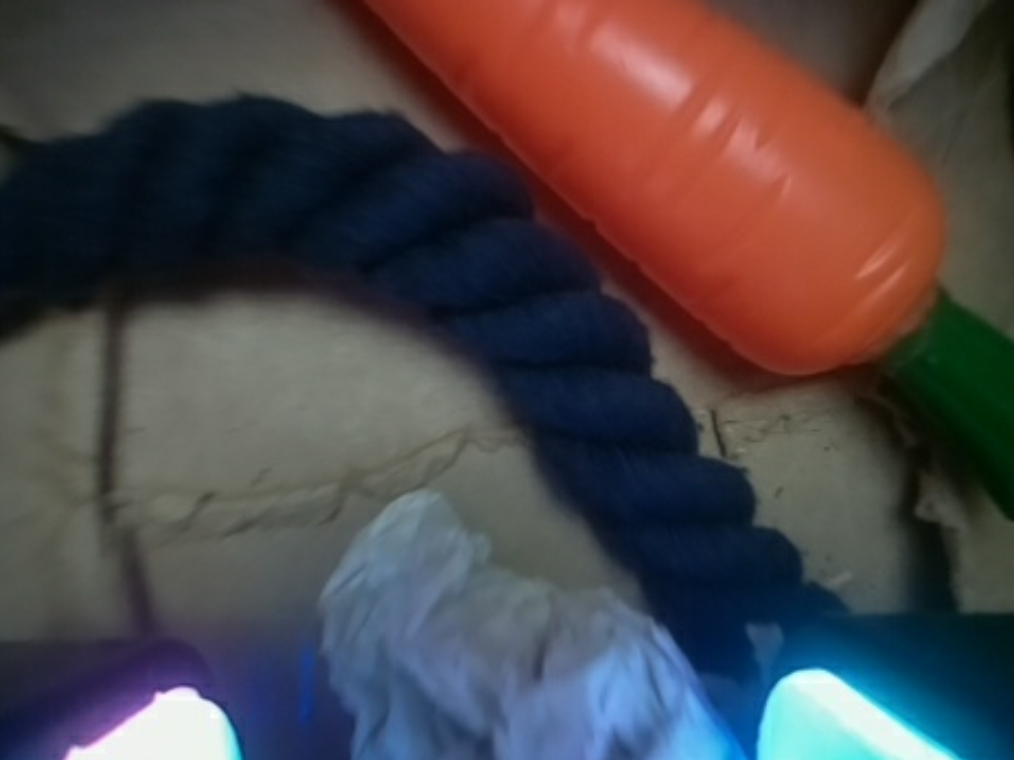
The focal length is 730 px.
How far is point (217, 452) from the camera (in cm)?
8.8
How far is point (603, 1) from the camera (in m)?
0.074
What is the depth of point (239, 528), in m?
0.088
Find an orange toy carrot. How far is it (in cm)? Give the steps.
Location: (715, 163)
Edge pixels: (631, 257), (795, 66)
Size in pixels = √((795 - 631)² + (257 - 66)²) = 252 px
Actual size ≈ 2.7 cm
Depth = focal length × actual size / size in pixels = 730 × 2.7 / 252 = 7.8 cm
